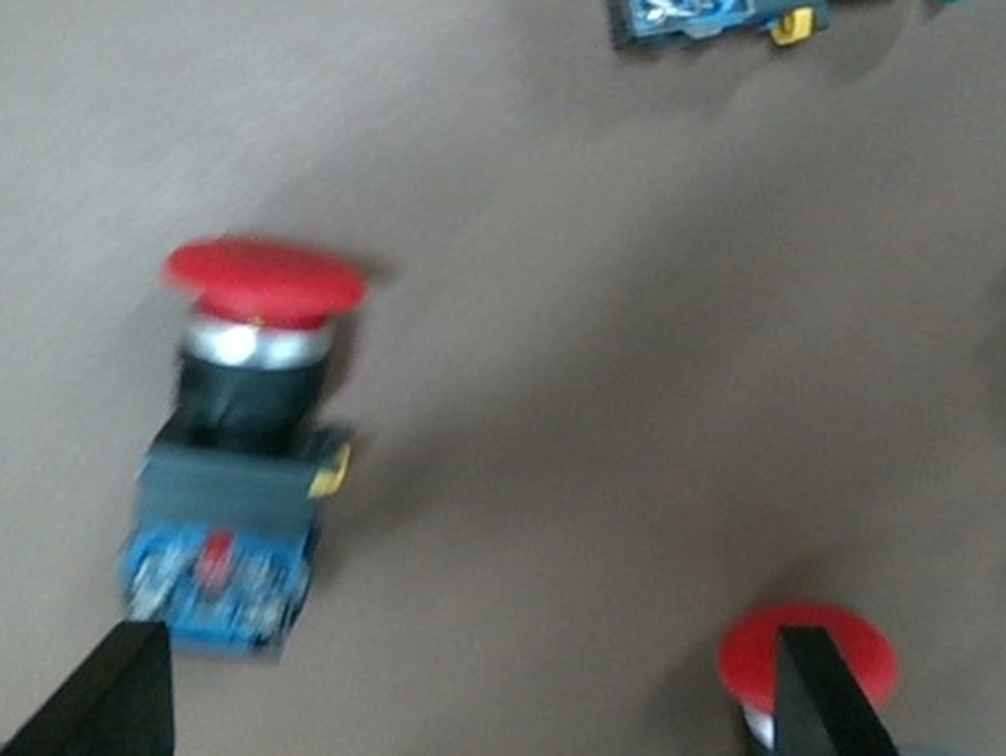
distance from camera to the red button at (248, 277), in inches? No need to be exact. Number only.
8

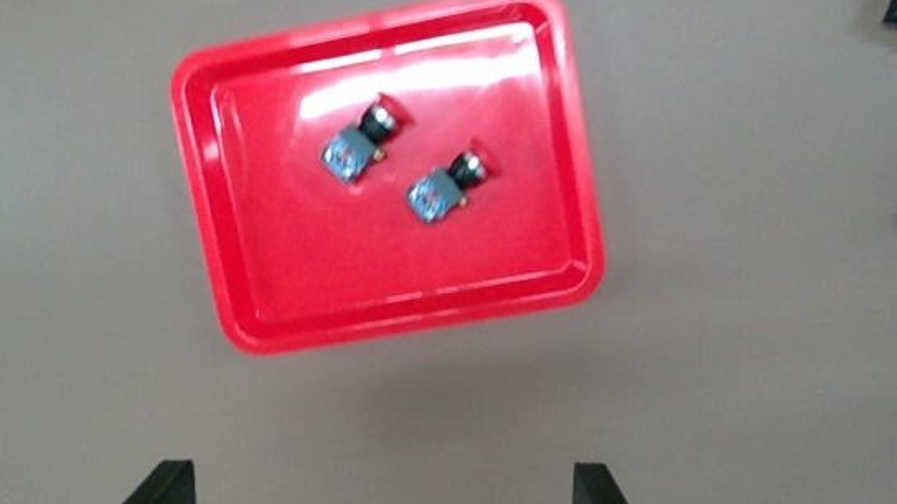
distance from camera to the red tray at (320, 261), in inches? No need to be exact. Number only.
22

